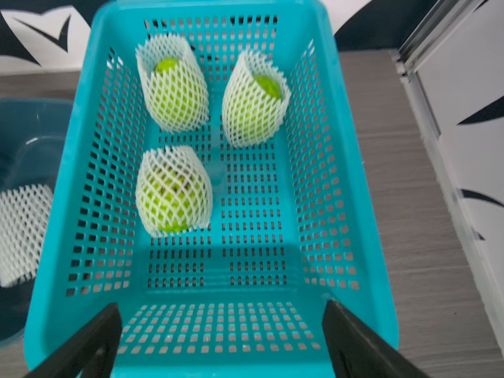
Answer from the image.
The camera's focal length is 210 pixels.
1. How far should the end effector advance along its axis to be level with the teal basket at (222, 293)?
10.8 centimeters
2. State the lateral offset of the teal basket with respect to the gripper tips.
Left 0.7 centimeters
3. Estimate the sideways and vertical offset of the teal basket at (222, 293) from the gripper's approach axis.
Left 0.7 centimeters, down 12.2 centimeters
